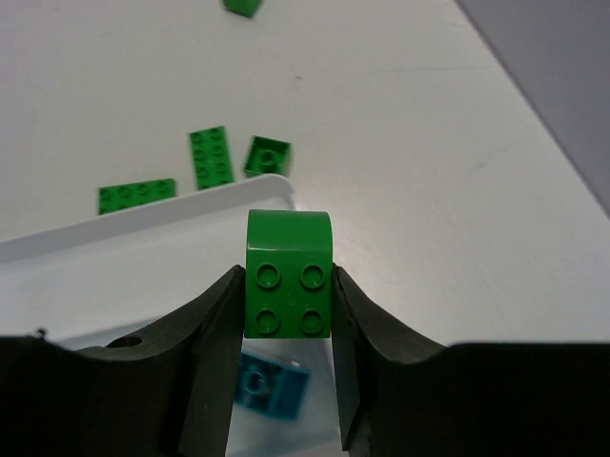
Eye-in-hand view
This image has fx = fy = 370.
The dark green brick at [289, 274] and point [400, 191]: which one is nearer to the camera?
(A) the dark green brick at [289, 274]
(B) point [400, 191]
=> (A)
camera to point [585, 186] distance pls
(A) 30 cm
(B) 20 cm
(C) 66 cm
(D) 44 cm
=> (A)
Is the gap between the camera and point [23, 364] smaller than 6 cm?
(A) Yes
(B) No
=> (A)
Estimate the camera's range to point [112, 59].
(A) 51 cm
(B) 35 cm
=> (B)
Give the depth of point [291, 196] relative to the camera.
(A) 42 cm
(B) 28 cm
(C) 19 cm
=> (B)
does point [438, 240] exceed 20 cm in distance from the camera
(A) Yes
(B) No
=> (A)
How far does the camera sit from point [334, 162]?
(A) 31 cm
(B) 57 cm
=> (A)
